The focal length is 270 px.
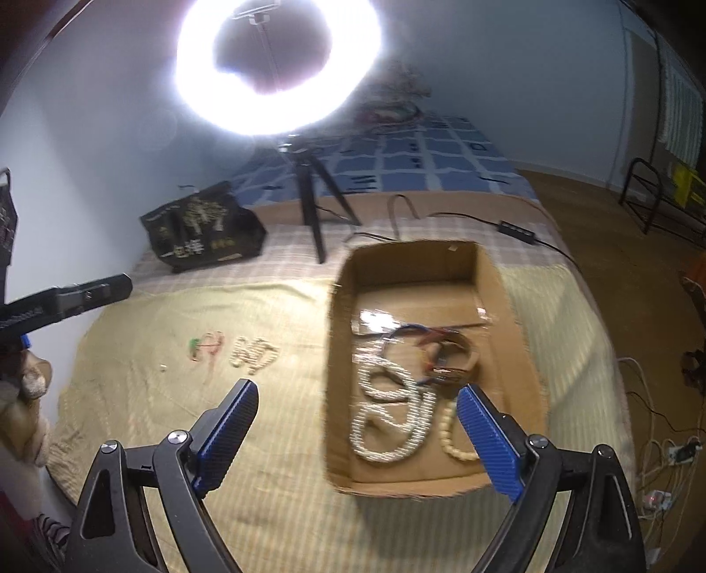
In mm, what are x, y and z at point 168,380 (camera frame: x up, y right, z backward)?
(-105, -268, -312)

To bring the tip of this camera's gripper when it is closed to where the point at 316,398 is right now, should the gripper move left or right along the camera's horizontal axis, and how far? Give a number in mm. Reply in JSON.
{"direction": "left", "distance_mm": 42}

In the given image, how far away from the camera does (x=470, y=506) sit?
17.7 cm

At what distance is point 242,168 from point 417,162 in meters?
0.732

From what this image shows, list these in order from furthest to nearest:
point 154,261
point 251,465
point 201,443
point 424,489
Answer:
point 154,261 → point 251,465 → point 424,489 → point 201,443

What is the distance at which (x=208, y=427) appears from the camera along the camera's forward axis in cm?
7.5

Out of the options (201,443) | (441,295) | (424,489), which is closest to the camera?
(201,443)

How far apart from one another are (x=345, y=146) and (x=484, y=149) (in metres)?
0.503

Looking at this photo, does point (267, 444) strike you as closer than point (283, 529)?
No

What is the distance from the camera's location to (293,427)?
0.255 metres

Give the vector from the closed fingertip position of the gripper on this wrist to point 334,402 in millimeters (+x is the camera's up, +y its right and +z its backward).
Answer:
(-45, -19, -93)

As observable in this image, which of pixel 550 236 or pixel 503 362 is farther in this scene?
pixel 550 236

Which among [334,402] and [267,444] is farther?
[267,444]

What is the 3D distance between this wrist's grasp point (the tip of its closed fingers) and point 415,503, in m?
0.160

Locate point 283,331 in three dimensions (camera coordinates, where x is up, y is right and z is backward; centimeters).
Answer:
(-3.1, -9.3, -34.0)

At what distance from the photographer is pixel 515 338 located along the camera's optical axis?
22.5 centimetres

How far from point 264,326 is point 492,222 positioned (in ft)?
1.375

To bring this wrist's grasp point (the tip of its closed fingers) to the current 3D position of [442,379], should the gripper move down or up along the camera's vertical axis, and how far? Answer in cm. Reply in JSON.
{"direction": "down", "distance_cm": 3.4}

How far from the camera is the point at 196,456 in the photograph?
0.062m

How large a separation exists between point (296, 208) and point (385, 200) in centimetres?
19.4

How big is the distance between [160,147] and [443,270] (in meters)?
0.857

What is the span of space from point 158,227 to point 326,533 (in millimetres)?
558

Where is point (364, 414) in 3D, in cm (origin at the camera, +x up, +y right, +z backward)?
(-10.1, 0.8, -24.3)

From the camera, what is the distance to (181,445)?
0.206 feet

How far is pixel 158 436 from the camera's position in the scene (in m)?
0.257

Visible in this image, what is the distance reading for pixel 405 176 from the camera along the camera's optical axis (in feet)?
2.065

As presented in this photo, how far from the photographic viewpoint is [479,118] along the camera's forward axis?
116.5 cm
